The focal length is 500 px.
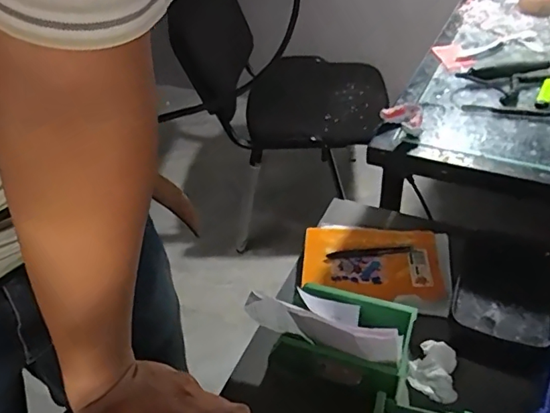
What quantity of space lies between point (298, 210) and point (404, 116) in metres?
0.846

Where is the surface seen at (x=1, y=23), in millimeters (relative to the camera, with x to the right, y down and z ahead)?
(-131, -88, 239)

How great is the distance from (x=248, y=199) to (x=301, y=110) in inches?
12.95

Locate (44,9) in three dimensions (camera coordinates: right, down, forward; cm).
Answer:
(-10.9, -9.4, 23.7)

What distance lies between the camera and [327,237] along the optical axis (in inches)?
31.79

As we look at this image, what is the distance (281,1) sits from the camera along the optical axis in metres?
1.602

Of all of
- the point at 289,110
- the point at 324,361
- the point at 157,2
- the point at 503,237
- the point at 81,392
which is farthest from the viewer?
the point at 289,110

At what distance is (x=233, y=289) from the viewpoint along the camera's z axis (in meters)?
1.458

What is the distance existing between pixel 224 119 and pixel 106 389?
0.987m

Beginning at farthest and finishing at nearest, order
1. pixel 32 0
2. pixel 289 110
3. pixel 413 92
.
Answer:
pixel 289 110, pixel 413 92, pixel 32 0

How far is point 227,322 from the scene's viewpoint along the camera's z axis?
1.429 m

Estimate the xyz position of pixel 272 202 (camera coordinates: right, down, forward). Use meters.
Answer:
(-0.009, -0.015, 1.683)

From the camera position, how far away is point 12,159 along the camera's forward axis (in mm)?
293

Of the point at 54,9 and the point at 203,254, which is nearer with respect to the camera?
the point at 54,9

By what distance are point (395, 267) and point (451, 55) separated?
1.401ft

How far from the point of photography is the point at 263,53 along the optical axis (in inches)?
65.09

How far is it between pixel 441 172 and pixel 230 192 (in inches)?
36.56

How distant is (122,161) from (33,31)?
0.081m

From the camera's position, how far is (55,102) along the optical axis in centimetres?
26.0

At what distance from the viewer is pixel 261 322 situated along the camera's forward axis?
662 mm

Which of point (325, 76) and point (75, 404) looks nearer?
point (75, 404)

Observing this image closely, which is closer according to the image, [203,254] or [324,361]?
[324,361]

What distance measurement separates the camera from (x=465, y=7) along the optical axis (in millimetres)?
1106
